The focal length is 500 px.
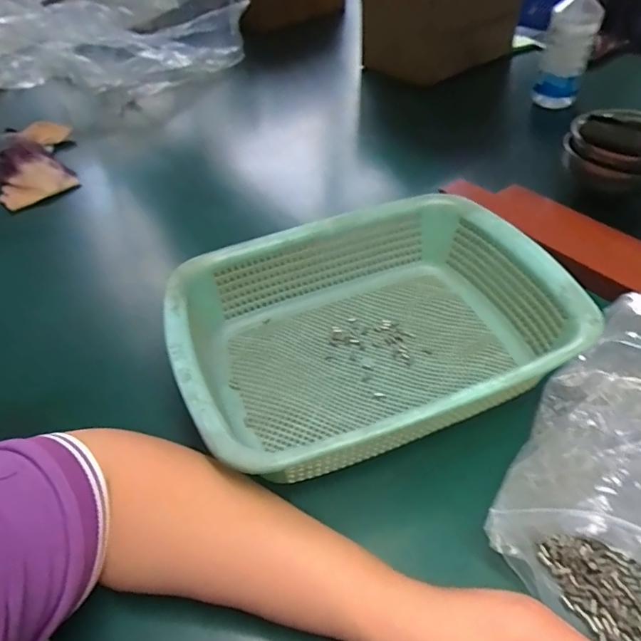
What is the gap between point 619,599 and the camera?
11.66 inches

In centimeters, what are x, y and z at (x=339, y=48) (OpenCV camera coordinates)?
(4.3, -61.9, 113.7)

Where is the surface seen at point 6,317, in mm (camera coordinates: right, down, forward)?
(-532, -5, 845)

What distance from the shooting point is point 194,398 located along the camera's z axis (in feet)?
1.06

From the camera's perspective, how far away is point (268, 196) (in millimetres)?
1428

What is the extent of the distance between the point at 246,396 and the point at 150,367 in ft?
2.35

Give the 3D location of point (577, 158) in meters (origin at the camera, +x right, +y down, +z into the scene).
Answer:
(0.308, -0.194, 0.598)

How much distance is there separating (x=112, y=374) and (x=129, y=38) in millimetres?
689

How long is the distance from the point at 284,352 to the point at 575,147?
1.391ft

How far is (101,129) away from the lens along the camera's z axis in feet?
3.19

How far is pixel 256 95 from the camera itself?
3.613 feet

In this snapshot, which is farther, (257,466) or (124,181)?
(124,181)

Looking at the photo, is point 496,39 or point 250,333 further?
point 496,39

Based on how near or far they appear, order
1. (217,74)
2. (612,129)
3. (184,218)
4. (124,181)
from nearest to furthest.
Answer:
1. (612,129)
2. (217,74)
3. (124,181)
4. (184,218)

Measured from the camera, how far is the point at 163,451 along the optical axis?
1.067ft

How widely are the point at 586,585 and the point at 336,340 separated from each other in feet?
0.84

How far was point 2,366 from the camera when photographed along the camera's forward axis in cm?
92.9

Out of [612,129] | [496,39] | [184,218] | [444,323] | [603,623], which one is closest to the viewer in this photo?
[603,623]

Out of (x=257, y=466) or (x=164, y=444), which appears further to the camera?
(x=164, y=444)

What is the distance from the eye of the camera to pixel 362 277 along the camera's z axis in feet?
1.62

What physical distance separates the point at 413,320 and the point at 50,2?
106.7cm

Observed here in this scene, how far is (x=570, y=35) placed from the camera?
0.73 m

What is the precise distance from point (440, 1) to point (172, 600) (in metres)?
0.89
